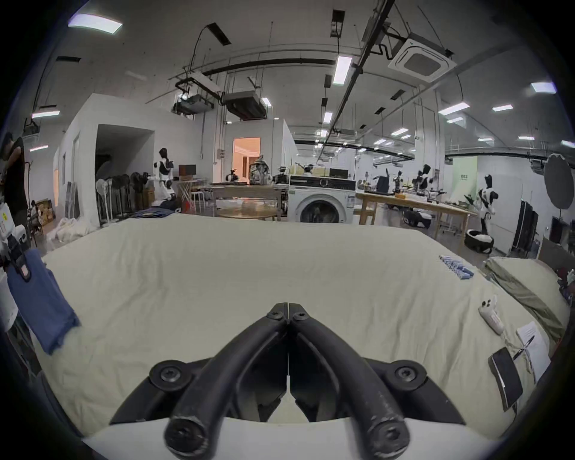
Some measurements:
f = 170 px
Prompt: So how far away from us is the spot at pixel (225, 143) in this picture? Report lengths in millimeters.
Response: 6023 millimeters.

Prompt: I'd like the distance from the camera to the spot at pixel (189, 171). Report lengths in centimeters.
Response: 484.2 centimeters.

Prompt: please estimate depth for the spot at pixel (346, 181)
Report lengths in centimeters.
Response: 138.7 centimeters.

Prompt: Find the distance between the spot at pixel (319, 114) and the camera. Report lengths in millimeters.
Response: 7594 millimeters.

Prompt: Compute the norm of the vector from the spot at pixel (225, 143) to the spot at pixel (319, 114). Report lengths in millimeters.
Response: 5174 millimeters.

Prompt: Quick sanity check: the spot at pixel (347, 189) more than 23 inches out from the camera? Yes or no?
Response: Yes.

